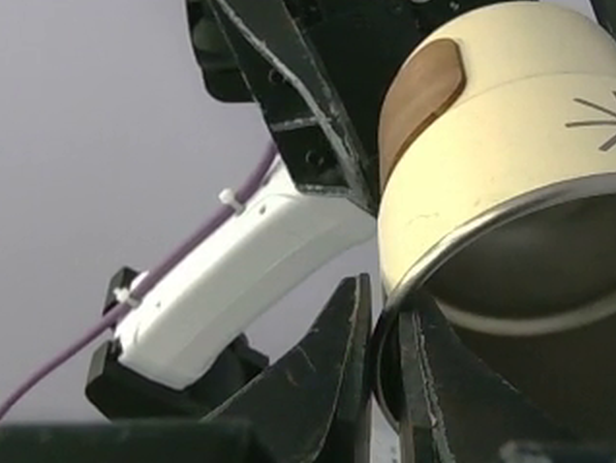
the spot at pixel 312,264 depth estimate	0.42 m
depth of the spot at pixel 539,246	0.17 m
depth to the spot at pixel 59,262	0.82 m
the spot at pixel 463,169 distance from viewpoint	0.13 m
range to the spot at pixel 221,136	0.79 m
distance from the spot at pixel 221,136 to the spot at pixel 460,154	0.68 m
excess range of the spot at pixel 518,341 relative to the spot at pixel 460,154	0.04 m
